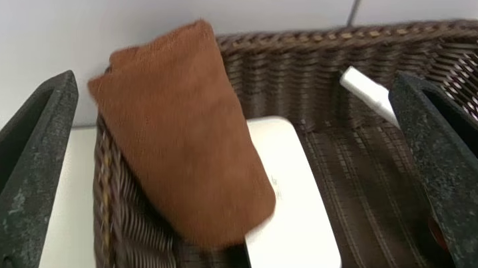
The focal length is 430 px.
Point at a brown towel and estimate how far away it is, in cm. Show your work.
Pixel: (164, 96)
Endpoints: (130, 165), (245, 121)
Apparent span = sqrt((245 - 130)^2 + (165 - 121)^2) = 123 px
Real span: about 7.5 cm
Distance from the camera = focal length * real span / apparent span = 430 * 7.5 / 123 = 26.2 cm
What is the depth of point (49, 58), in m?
0.322
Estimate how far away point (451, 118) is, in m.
0.098
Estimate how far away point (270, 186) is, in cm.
27.7
